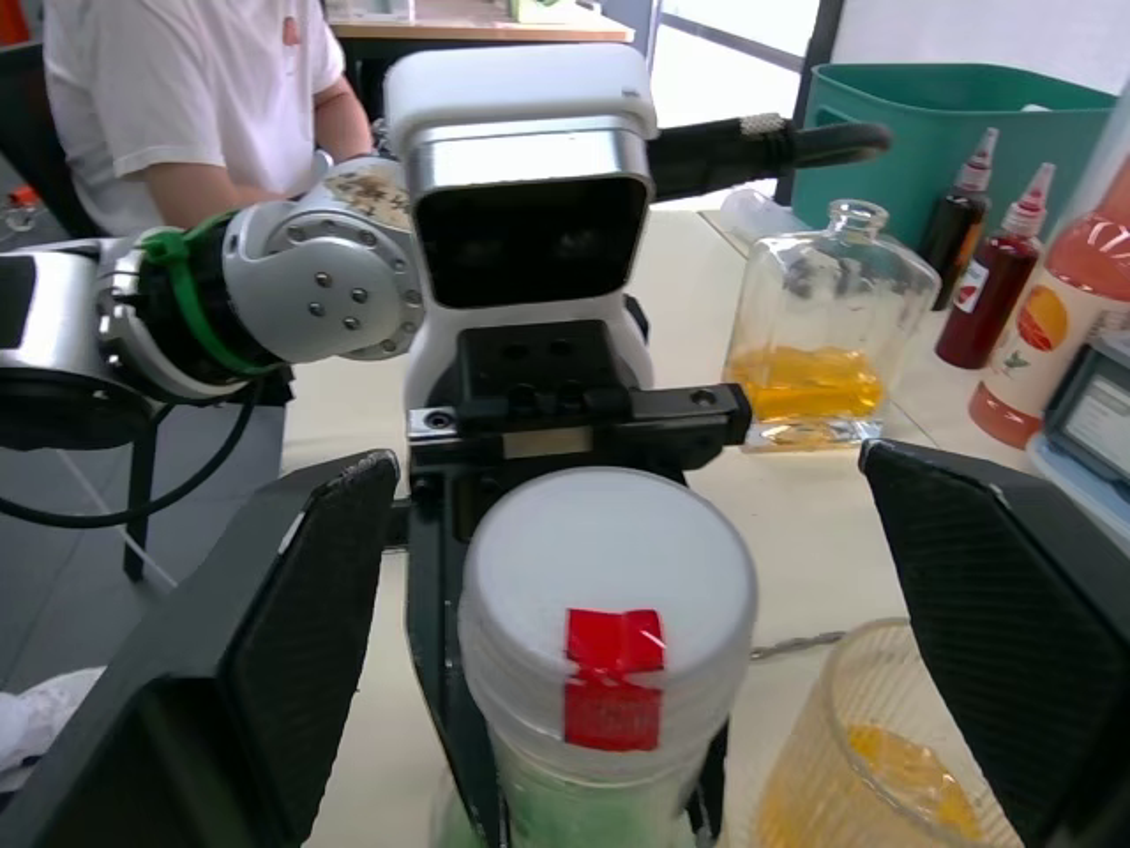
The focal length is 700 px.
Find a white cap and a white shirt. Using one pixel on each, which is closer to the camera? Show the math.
White cap: pixel (594, 539), depth ≈ 8.8 cm
White shirt: pixel (154, 80), depth ≈ 79.6 cm
Compare the depths: 8.8 < 79.6
Answer: white cap
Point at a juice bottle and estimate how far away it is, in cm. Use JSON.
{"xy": [991, 287], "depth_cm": 48.3}
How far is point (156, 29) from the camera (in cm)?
78.5
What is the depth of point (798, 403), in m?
0.41
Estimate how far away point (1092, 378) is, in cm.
37.3
